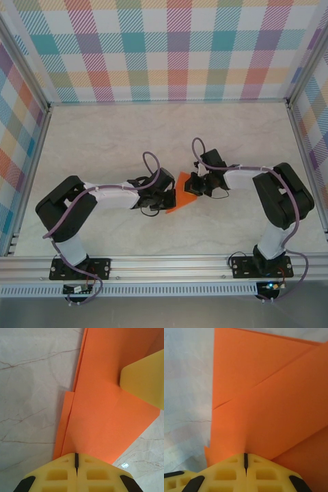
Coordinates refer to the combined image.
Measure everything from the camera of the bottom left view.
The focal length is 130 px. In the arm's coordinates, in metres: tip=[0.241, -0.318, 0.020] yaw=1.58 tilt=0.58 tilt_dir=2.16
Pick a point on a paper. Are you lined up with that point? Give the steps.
Paper: at (105, 413)
Where the gripper would land: (74, 458)
Gap right in the picture ≈ 0.023 m
Gap up in the picture ≈ 0.031 m
Picture right, in the arm's axes = (cos(yaw), sin(yaw)) = (cos(1.58), sin(1.58)) = (-0.009, 1.000)
Picture up, in the arm's axes = (-sin(yaw), cos(yaw)) = (-1.000, -0.009)
Move = gap right · picture right + gap up · picture up = 0.023 · (-0.009, 1.000) + 0.031 · (-1.000, -0.009) = (-0.031, 0.023) m
Goal = tip + move = (0.241, -0.318) + (-0.031, 0.023) = (0.210, -0.295) m
Length of the move = √((-0.031)² + 0.023²) = 0.039 m
Lined up (within 0.02 m)? 0.039 ≥ 0.02, so no
